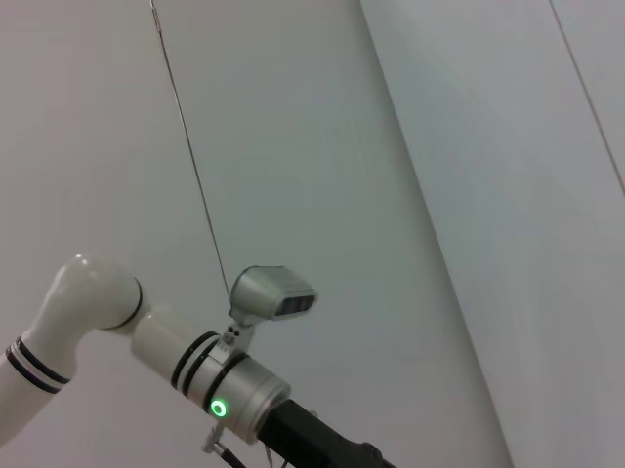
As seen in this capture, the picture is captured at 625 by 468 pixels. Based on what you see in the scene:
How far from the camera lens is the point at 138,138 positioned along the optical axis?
1023 millimetres

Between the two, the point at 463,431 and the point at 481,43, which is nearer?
the point at 481,43

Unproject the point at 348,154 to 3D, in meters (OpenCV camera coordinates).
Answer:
(0.054, -0.153, 1.104)

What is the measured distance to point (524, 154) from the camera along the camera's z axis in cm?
78.5

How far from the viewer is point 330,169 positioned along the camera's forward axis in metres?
1.093

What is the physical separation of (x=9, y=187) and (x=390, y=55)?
67.8 cm

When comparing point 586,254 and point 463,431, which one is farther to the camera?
point 463,431

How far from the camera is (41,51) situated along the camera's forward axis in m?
1.011

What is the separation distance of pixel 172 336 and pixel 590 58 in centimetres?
53.6

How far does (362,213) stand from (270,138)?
0.218m

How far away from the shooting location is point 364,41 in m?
1.155

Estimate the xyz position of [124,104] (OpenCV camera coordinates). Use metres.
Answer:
(-0.337, -0.228, 1.029)

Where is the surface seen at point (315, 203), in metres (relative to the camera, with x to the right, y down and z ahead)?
(-0.007, -0.060, 1.076)

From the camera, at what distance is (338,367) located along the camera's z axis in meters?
1.027

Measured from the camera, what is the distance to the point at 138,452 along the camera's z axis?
913mm

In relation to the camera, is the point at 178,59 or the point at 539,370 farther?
the point at 178,59

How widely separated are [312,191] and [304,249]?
0.356 ft

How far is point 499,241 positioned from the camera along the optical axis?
86.8 cm

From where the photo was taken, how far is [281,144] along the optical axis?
108.4 centimetres

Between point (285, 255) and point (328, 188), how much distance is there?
15.0 cm

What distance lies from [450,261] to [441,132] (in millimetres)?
218
